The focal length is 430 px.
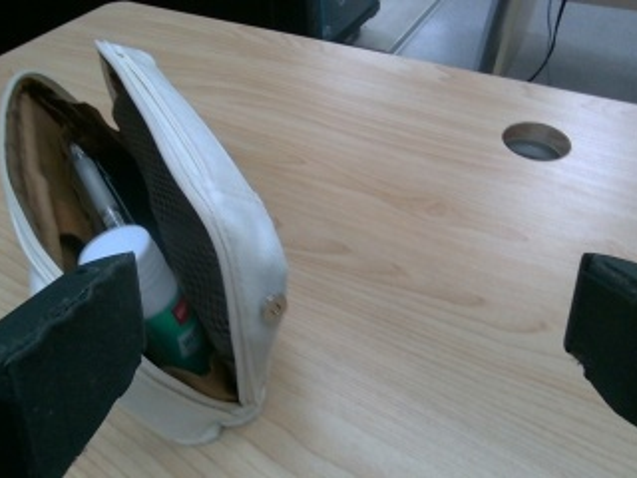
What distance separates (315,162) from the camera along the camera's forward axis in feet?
1.07

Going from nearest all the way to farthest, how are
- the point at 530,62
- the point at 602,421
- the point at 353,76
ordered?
the point at 602,421, the point at 353,76, the point at 530,62

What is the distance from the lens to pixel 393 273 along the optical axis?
256 mm

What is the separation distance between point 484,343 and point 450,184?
0.12 metres

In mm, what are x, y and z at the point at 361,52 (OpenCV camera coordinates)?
(43, -189, 438)

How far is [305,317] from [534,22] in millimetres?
2106

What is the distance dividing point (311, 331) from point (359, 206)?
100 millimetres

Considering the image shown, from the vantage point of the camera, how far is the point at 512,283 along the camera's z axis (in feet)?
0.81

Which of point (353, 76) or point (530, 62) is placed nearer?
point (353, 76)

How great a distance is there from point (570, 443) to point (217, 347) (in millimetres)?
161

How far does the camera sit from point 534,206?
11.30 inches

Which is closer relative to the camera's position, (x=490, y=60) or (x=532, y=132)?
(x=532, y=132)

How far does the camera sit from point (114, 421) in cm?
20.7

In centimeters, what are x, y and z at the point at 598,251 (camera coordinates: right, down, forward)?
(16.9, 0.8, 26.0)

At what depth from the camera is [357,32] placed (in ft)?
6.08

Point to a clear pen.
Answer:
(96, 196)

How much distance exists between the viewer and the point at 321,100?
1.255 ft

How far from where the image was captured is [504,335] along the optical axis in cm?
22.7

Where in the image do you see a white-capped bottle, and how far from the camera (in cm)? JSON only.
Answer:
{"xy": [160, 279], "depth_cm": 15.7}
